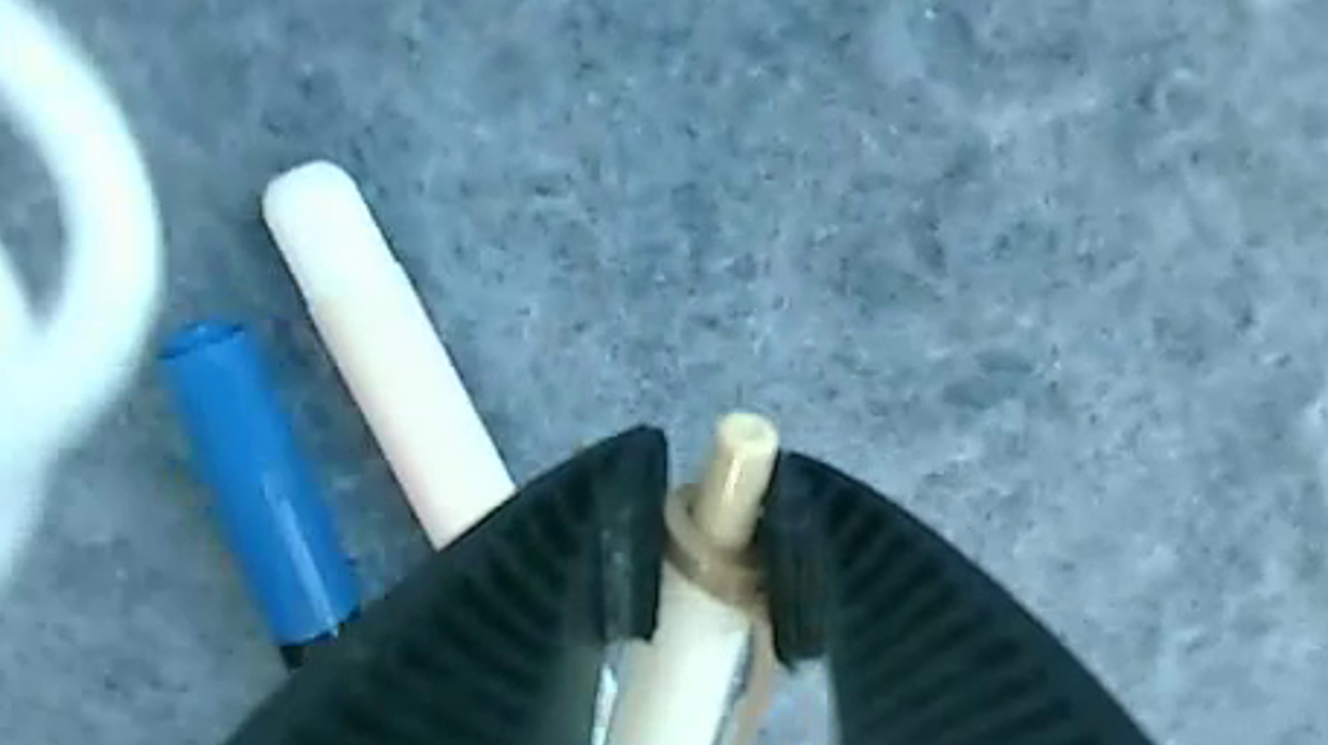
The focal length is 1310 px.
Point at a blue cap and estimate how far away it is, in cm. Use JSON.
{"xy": [257, 484], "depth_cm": 16.1}
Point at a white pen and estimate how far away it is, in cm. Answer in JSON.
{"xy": [385, 347], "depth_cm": 16.2}
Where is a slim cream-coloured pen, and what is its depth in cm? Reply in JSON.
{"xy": [703, 609], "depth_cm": 12.0}
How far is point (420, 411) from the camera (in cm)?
16.3
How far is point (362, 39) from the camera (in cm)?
16.2
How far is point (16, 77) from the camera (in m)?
0.16
